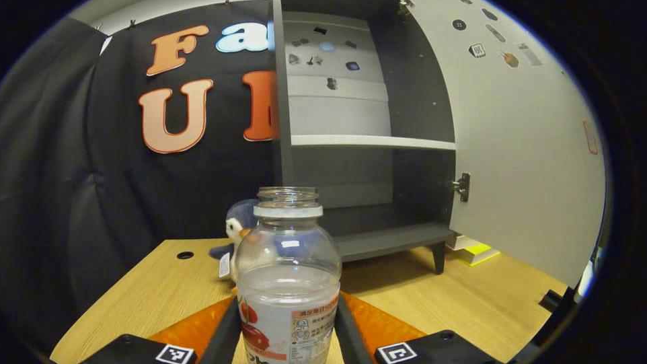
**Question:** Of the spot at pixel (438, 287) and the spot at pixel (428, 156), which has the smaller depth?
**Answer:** The spot at pixel (438, 287).

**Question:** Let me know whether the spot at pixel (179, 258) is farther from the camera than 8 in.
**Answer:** Yes.

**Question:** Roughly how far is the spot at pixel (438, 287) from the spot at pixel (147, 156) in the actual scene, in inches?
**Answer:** 41.2 in.

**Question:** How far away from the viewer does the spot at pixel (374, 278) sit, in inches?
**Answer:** 17.4 in.

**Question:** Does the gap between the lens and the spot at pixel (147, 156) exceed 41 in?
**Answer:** No.

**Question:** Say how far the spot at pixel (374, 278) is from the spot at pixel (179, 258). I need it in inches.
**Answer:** 22.2 in.

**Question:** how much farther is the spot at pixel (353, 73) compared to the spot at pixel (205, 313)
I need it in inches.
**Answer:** 21.4 in.

